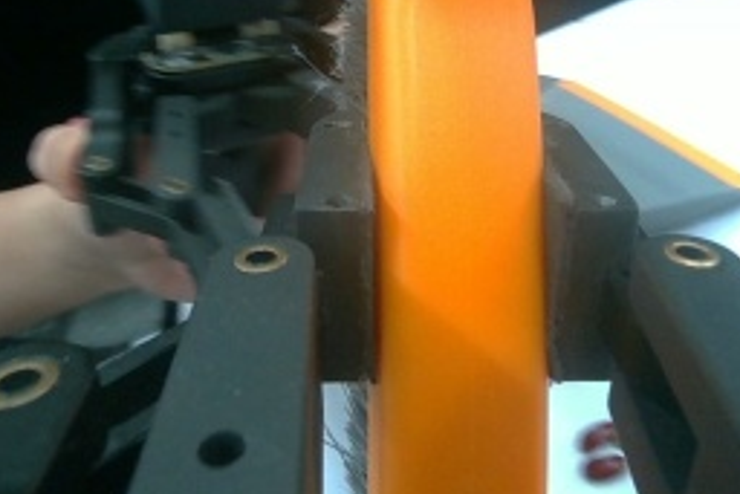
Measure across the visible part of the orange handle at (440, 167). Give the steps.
Actual size ~ 2.3 cm
Edge pixels: (375, 168), (542, 167)
Apparent size = sqrt((542 - 375)**2 + (168 - 167)**2) = 167 px
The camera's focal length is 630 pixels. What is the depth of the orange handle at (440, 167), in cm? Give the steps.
Distance from the camera = focal length * actual size / apparent size = 630 * 2.3 / 167 = 8.7 cm
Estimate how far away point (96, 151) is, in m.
0.170
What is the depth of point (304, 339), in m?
0.060
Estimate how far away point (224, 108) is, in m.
0.198
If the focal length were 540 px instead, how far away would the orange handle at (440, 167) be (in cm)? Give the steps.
Distance from the camera = focal length * actual size / apparent size = 540 * 2.3 / 167 = 7.4 cm
